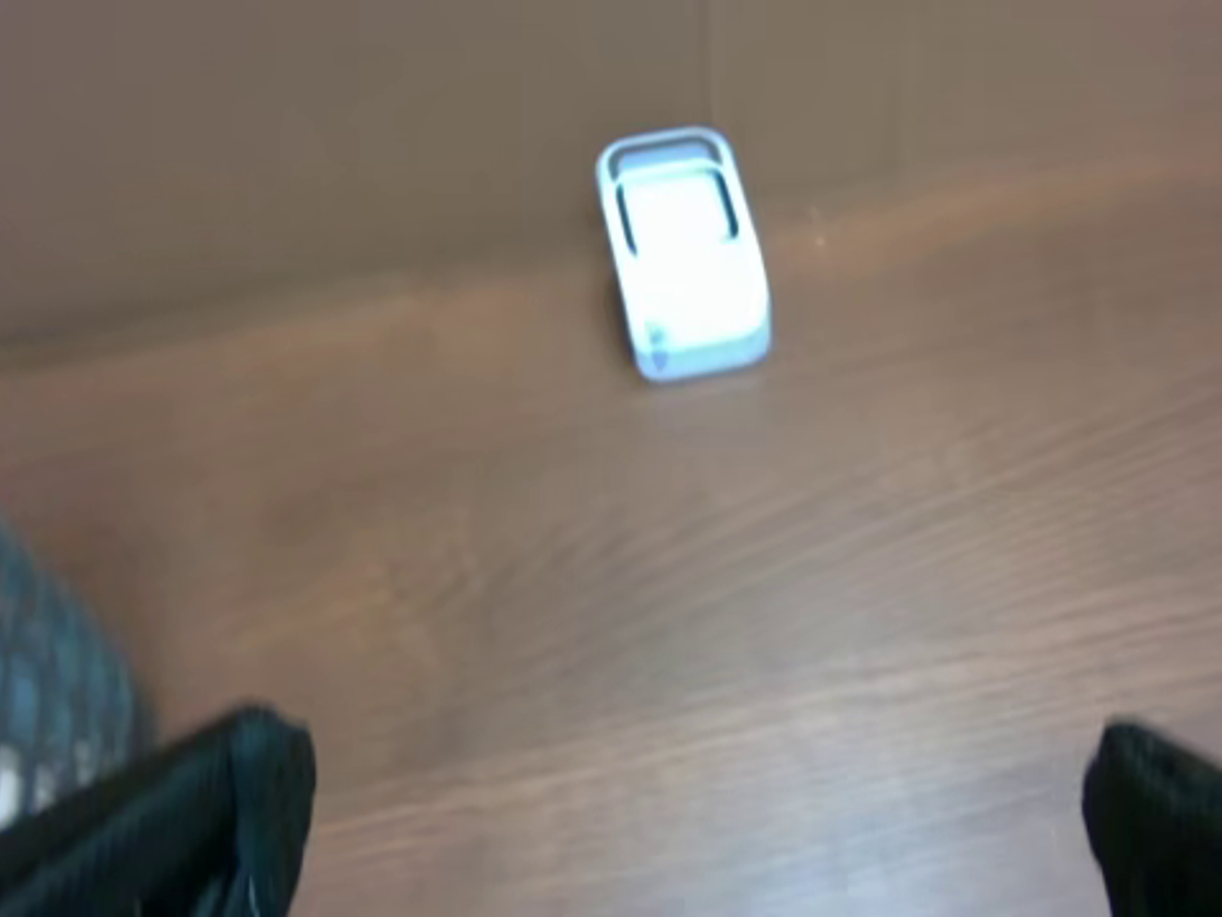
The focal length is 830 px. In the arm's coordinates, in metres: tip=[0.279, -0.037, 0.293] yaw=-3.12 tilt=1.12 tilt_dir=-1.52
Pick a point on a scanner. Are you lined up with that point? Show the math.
Scanner: pixel (686, 255)
Going straight down, the gripper lands: below the image
Error right in the image ≈ -0.014 m
Error up in the image ≈ 0.383 m
Image right, in the arm's axes = (cos(yaw), sin(yaw)) = (cos(-3.12), sin(-3.12)) = (-1.000, -0.022)
Image up, in the arm's axes = (-sin(yaw), cos(yaw)) = (0.022, -1.000)
Move = error right × image right + error up × image up = -0.014 × (-1.000, -0.022) + 0.383 × (0.022, -1.000) = (0.022, -0.383) m
Target = tip + move = (0.279, -0.037) + (0.022, -0.383) = (0.301, -0.420) m
Distance to move = √(0.022² + (-0.383)²) = 0.384 m
Lined up (within 0.02 m)? 0.384 ≥ 0.02, so no
